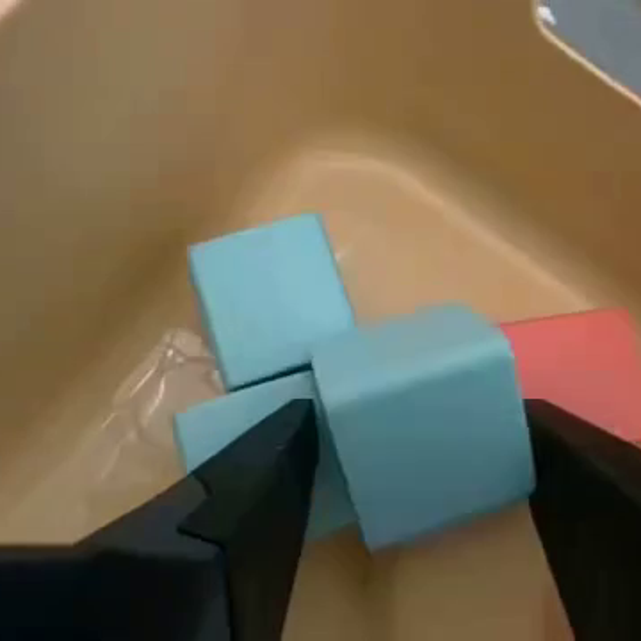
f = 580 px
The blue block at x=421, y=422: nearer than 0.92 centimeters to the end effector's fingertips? No.
